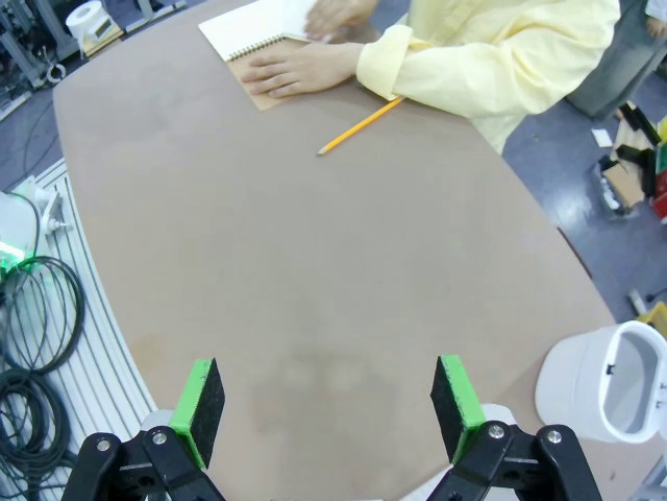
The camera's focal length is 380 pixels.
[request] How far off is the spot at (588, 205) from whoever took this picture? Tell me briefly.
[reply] From where the picture was taken, the spot at (588, 205) is about 1.573 m away.
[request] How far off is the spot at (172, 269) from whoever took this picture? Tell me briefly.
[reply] From where the picture was taken, the spot at (172, 269) is about 0.458 m away.
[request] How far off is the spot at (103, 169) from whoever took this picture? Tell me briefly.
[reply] From where the picture was taken, the spot at (103, 169) is about 0.500 m away.
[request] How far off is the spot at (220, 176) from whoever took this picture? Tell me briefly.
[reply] From where the picture was taken, the spot at (220, 176) is about 0.500 m away.
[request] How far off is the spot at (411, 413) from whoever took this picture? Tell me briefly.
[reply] From where the picture was taken, the spot at (411, 413) is about 0.416 m away.
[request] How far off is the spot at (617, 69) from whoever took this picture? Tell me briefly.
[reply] From where the picture was taken, the spot at (617, 69) is about 1.347 m away.
